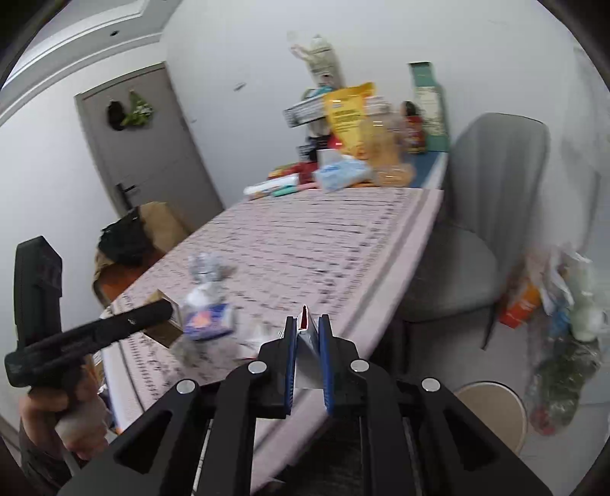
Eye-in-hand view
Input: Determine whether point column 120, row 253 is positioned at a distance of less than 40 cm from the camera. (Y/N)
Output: N.
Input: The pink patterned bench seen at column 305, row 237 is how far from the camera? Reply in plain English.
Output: 44.9 cm from the camera.
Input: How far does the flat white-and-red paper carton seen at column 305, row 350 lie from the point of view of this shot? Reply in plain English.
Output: Around 10.4 cm.
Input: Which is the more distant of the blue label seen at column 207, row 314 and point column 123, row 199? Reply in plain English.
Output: Point column 123, row 199 is farther.
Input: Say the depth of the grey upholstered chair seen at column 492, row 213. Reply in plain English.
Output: The camera is 60.4 cm from the grey upholstered chair seen at column 492, row 213.
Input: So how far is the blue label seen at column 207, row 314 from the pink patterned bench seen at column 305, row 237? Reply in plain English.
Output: They're about 23.1 cm apart.
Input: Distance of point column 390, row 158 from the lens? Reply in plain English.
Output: Maybe 50.2 cm.
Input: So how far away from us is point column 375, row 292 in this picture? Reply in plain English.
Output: Its depth is about 28.2 cm.
